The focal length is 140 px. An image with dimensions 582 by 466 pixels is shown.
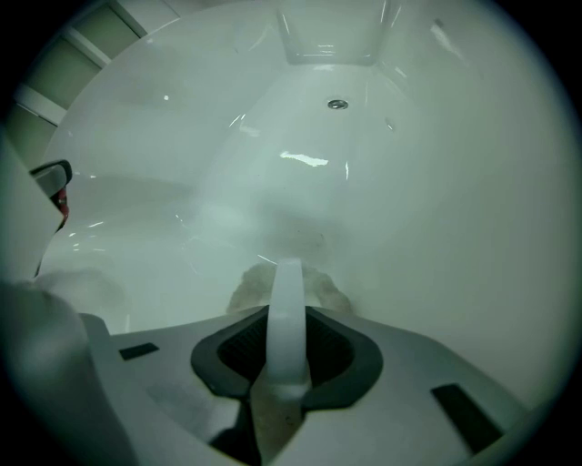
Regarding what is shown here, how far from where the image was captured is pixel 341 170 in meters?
0.280

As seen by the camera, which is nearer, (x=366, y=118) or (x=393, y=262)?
(x=393, y=262)

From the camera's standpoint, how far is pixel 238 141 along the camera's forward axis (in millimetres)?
384

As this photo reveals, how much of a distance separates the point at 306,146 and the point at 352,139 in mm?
121

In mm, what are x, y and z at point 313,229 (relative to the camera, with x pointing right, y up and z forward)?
(43, 18, 270)

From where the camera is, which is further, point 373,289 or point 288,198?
point 288,198

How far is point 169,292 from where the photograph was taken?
0.308m

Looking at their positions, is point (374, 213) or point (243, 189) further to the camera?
point (243, 189)

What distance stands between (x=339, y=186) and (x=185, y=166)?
18.34 inches

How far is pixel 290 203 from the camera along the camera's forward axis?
0.294 meters

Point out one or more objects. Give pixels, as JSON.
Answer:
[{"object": "small round metal drain", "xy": [338, 105]}]

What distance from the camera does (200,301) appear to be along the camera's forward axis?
29.5 centimetres

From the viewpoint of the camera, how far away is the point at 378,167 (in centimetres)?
26.2

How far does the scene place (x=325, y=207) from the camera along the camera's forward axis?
0.273 meters

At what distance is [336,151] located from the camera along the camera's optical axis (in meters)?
0.294

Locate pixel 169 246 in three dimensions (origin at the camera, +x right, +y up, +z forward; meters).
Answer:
(-0.347, -0.021, 0.317)

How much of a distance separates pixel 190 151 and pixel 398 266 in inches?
25.60

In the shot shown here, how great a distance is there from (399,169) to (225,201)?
0.437 m
